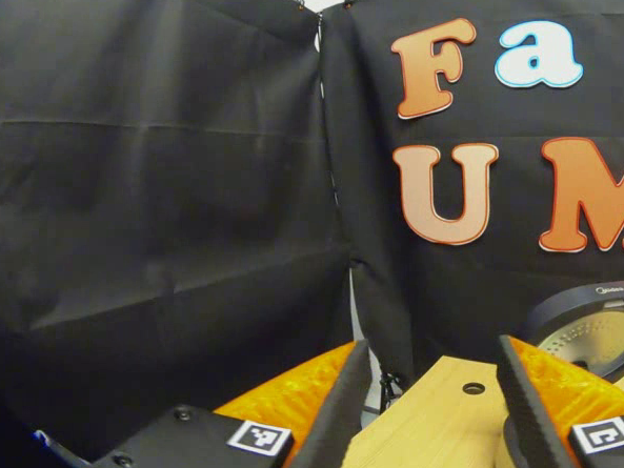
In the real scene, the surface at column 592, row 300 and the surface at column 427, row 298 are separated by 77.3 cm, point to point.
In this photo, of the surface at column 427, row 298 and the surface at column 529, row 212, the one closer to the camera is the surface at column 529, row 212.
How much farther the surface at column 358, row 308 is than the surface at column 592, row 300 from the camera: 94.6 cm.
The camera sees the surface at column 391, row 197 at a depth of 106.8 cm.
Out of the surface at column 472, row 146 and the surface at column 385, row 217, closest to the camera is the surface at column 472, row 146.
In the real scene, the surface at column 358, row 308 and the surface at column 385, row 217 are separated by 40.5 cm, point to point.
